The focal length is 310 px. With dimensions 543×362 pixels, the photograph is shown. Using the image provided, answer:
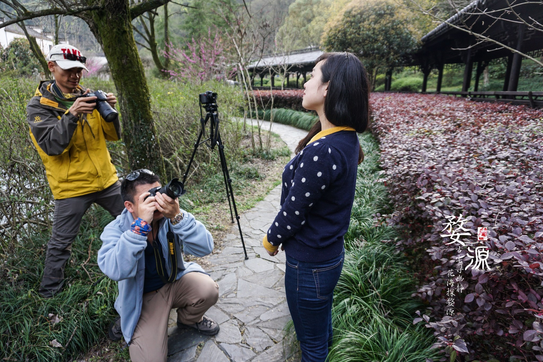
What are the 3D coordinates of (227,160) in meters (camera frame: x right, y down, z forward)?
(-0.89, -0.41, 6.27)

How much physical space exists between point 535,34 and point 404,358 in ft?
33.9

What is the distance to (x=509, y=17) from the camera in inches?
304

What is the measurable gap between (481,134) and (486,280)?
3.31m

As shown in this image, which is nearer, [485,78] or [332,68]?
[332,68]

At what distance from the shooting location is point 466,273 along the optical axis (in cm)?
150

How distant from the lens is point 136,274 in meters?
1.91

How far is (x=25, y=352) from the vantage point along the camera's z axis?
2.14 m

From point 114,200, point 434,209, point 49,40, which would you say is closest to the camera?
point 434,209

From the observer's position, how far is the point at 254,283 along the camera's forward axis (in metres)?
3.00

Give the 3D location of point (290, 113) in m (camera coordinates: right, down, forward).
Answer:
(0.80, -2.81, 12.94)

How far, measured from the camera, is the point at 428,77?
3012 cm

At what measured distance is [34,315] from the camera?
2346mm

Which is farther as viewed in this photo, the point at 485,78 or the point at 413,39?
the point at 485,78

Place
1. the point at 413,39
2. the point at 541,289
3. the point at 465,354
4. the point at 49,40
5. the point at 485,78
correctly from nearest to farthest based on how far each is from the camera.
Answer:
the point at 541,289, the point at 465,354, the point at 49,40, the point at 413,39, the point at 485,78

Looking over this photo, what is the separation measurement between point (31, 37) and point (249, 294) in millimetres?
8198

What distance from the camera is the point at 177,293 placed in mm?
2189

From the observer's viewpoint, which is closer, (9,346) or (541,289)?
(541,289)

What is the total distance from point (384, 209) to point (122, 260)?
2.89 m

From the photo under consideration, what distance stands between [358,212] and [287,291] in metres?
2.30

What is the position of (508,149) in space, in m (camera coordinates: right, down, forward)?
(2.29, -0.30, 2.99)

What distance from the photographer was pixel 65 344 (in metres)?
2.21

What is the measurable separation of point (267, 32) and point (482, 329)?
757 cm
